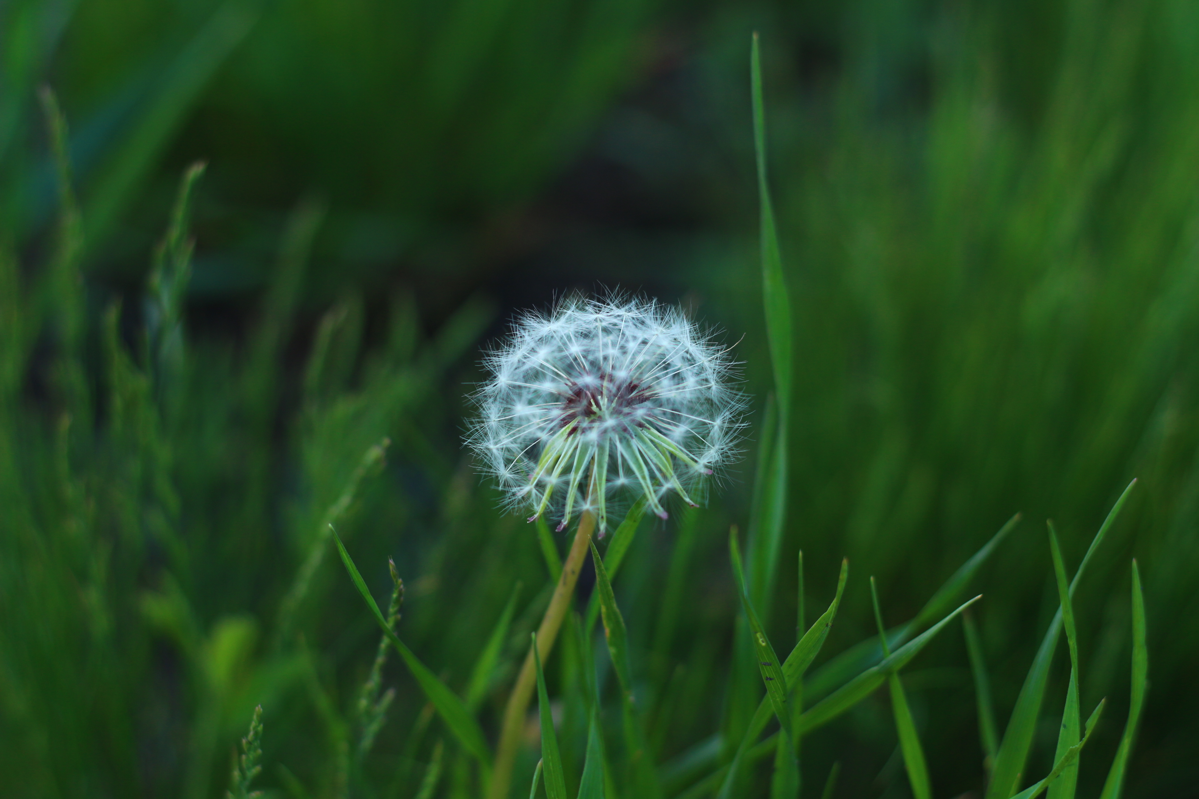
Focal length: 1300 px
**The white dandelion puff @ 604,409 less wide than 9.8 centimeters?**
yes

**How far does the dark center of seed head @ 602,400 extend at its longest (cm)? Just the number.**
1.4

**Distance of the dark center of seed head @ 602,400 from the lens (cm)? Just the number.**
19.2

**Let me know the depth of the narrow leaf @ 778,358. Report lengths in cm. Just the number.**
20.9

